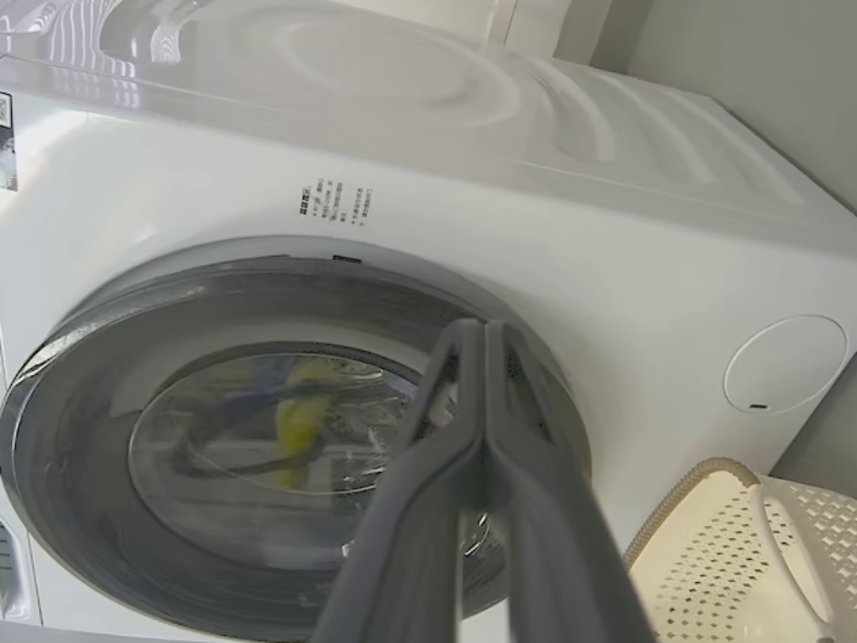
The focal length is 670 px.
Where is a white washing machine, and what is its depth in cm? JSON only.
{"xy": [175, 180], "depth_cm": 42.4}
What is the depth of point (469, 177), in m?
0.44
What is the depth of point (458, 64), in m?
0.64
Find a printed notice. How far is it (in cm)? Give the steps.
Position in the image: (333, 200)
Endpoints: (300, 194), (369, 209)
Size in pixels = √((369 − 300)² + (209 − 194)²) = 71 px
True size ≈ 4.6 cm
Distance from the camera = focal length × true size ÷ size in pixels = 670 × 4.6 ÷ 71 = 43.4 cm
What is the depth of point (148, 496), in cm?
58.3
